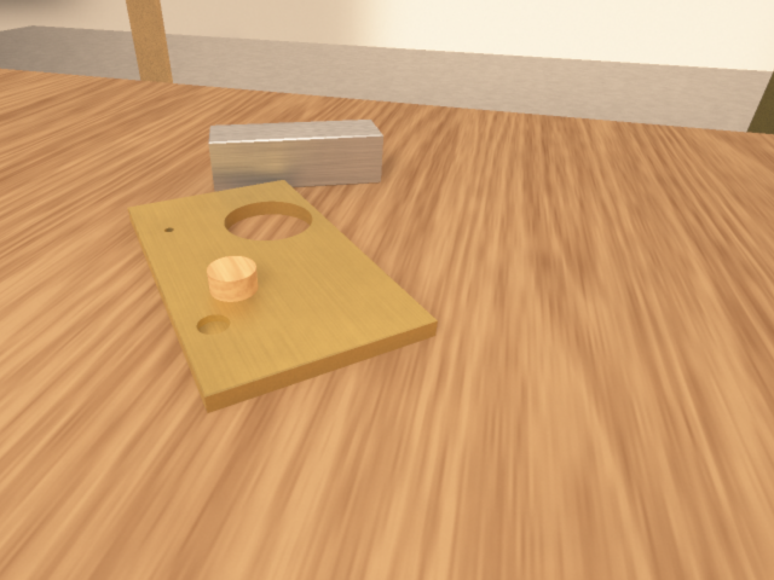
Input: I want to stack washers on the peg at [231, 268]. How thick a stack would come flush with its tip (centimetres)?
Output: 1cm
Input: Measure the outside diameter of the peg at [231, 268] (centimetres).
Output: 2cm
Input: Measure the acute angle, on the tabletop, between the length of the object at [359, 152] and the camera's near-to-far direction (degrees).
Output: 74 deg
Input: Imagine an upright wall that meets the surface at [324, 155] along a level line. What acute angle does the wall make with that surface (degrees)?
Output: 0 deg
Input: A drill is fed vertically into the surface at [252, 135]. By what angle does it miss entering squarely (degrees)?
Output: 2 deg
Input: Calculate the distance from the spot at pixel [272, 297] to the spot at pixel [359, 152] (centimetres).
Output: 15cm
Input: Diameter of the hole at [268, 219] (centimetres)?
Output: 5cm
